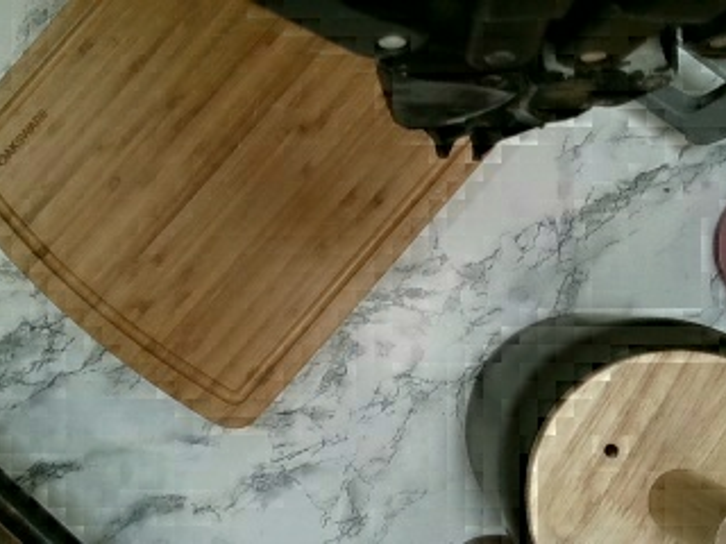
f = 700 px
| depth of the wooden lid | 33.2 centimetres |
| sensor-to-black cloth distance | not visible |
